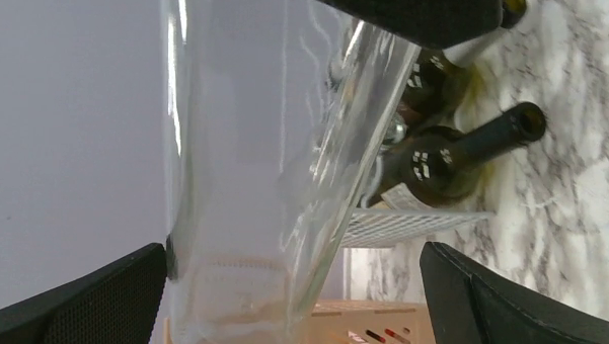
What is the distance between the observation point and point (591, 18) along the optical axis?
0.305 meters

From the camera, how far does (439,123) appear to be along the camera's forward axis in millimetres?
424

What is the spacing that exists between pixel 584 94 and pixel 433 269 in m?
0.245

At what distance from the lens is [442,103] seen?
405 millimetres

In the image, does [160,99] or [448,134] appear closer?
[448,134]

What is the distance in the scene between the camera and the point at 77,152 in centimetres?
64.7

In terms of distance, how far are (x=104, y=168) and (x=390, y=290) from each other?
44.7 cm

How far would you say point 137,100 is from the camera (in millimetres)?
681

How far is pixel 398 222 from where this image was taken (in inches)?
15.49

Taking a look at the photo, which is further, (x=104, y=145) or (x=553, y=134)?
(x=104, y=145)

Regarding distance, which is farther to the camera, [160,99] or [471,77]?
[160,99]

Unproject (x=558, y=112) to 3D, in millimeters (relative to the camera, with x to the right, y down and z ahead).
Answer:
(191, -44, 326)

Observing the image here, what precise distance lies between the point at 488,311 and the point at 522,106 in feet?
0.789

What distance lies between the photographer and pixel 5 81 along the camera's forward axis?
2.075 feet

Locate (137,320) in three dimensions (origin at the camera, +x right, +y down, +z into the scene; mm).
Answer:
(-46, 41, 120)

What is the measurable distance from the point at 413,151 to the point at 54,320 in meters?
0.330

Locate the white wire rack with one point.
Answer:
(409, 223)

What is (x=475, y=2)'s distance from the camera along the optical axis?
0.242 ft
